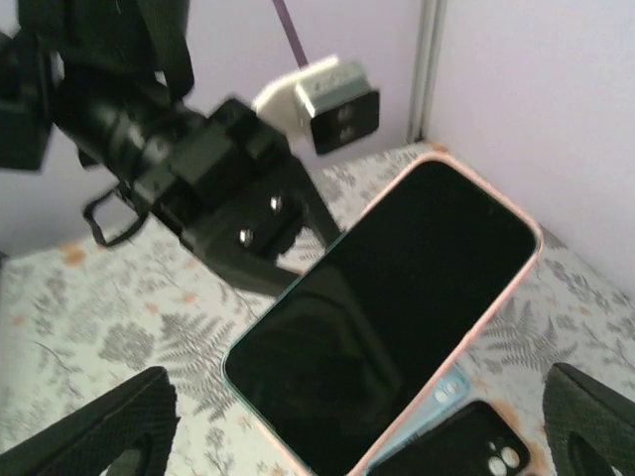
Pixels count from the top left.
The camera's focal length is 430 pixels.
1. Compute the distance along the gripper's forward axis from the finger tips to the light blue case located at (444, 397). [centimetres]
26.3cm
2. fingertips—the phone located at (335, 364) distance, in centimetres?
8.6cm
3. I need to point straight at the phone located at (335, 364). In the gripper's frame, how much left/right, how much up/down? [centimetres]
left by 1.1cm, down by 5.2cm
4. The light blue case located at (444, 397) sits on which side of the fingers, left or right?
right
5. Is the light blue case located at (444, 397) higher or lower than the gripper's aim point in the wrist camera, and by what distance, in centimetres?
down by 26.6cm
